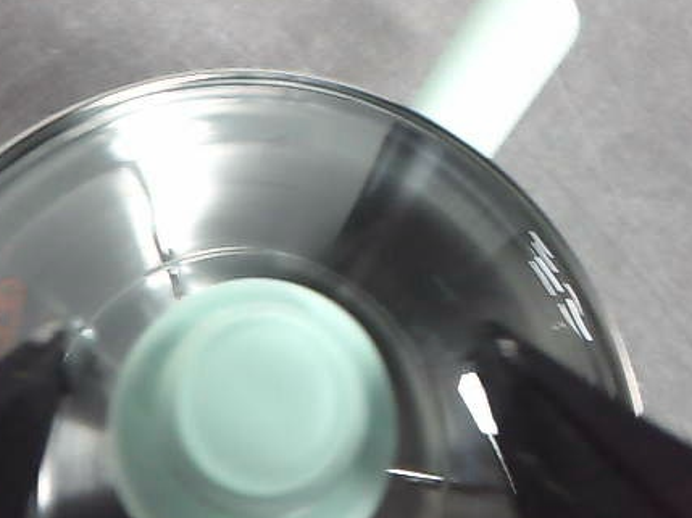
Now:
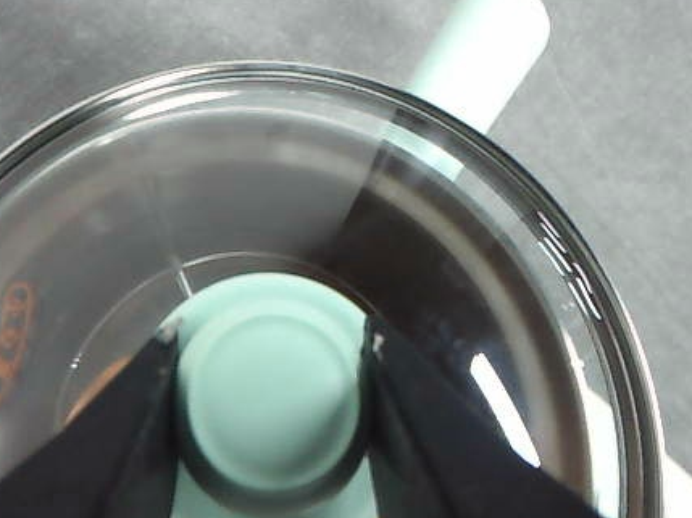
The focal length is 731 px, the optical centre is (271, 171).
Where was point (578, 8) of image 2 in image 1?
[584, 22]
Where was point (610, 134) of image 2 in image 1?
[616, 149]
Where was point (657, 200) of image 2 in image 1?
[664, 218]
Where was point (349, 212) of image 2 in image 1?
moved
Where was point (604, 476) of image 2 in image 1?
hidden
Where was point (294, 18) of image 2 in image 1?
[295, 18]
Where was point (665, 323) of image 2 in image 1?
[673, 345]
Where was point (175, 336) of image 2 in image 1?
moved
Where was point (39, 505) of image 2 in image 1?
on the gripper
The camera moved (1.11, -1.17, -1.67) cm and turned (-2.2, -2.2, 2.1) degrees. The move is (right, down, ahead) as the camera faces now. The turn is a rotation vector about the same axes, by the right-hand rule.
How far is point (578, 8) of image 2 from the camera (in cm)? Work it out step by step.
Match in image 1: (584, 22)
Lens distortion: small
With the camera's turn undone = (584, 22) rotated by (2.2, 2.2, -2.1) degrees = (614, -23)
Shift in x = 614 - 578 = 36 px
Pixels from centre = 614 - 271 = 343 px
Depth = (focal length × move right - pixels from centre × move ahead) / shift = (731 × 1.11 - 343 × (-1.67)) / 36 = (811.41 - (-572.81)) / 36 = 1384.22 / 36 = 38.5 cm
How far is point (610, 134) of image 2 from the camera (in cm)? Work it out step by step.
Match in image 1: (616, 149)
Lens distortion: small
With the camera's turn undone = (616, 149) rotated by (2.2, 2.2, -2.1) degrees = (650, 107)
Shift in x = 650 - 610 = 40 px
Pixels from centre = 650 - 271 = 379 px
Depth = (focal length × move right - pixels from centre × move ahead) / shift = (731 × 1.11 - 379 × (-1.67)) / 40 = (811.41 - (-632.93)) / 40 = 1444.34 / 40 = 36.1 cm
